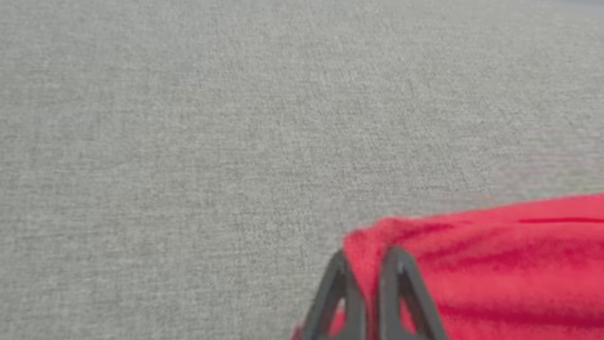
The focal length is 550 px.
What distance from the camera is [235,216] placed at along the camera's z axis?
192mm

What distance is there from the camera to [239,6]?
1.005 ft

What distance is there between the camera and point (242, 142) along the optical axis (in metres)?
0.219

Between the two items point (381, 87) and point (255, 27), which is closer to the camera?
point (381, 87)

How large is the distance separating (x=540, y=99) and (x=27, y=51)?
0.763ft

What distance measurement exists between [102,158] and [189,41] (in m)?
0.086

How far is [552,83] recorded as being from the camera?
0.270 meters

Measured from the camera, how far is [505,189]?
0.209 metres

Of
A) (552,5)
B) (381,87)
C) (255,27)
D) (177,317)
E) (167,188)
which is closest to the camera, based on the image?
(177,317)

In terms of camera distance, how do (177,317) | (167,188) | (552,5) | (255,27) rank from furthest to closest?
1. (552,5)
2. (255,27)
3. (167,188)
4. (177,317)

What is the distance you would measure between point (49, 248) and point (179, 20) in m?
0.148

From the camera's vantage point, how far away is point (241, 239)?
18.5cm

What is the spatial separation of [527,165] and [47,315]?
182mm

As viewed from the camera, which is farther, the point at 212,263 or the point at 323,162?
the point at 323,162

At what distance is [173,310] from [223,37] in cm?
15.4

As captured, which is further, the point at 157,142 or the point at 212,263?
the point at 157,142

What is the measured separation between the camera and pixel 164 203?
0.638ft

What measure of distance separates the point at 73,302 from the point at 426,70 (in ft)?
0.607

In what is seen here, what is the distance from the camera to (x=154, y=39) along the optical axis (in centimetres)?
27.2

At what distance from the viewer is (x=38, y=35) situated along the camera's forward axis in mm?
269

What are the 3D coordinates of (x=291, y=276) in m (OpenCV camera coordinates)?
(-0.003, 0.034, 0.176)

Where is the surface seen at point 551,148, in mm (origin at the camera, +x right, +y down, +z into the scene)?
(109, -10, 229)

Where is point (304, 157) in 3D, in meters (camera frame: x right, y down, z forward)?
(0.001, -0.005, 0.215)
